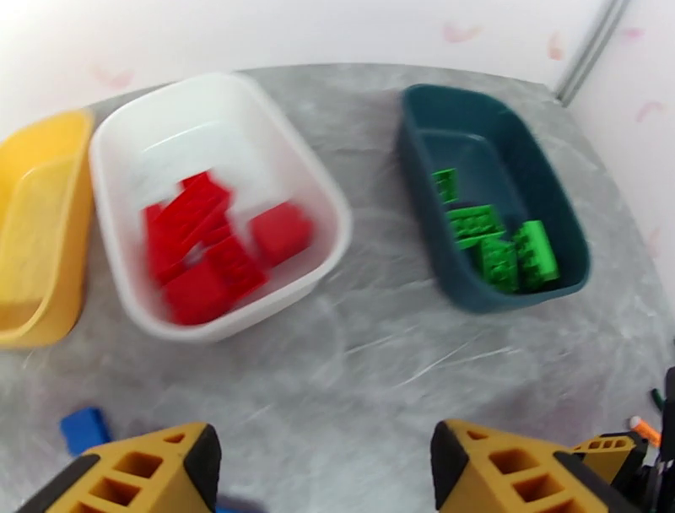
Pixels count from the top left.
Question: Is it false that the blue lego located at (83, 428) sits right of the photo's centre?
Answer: yes

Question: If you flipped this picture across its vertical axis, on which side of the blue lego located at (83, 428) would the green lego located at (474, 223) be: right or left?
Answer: left

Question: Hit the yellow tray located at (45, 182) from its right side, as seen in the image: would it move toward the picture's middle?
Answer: no

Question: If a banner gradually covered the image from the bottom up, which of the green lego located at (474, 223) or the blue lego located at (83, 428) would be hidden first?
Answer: the blue lego

